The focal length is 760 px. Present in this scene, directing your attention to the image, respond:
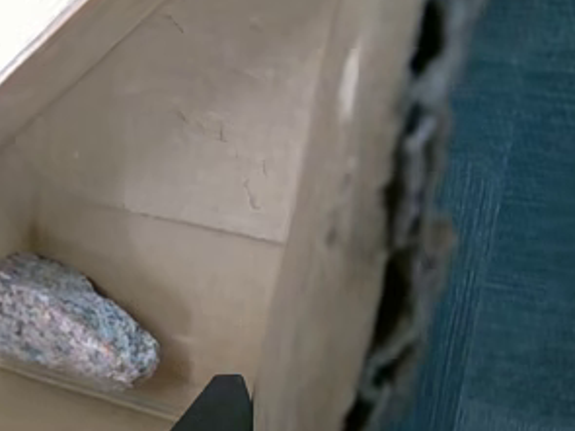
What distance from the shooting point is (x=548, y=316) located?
24.4cm

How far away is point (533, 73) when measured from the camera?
235 mm

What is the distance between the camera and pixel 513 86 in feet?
0.78

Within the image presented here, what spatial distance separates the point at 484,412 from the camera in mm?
252

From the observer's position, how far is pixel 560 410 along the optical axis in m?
0.25

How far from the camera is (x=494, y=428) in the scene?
251 millimetres

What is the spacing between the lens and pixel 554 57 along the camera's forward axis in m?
0.23

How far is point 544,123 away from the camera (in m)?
0.24
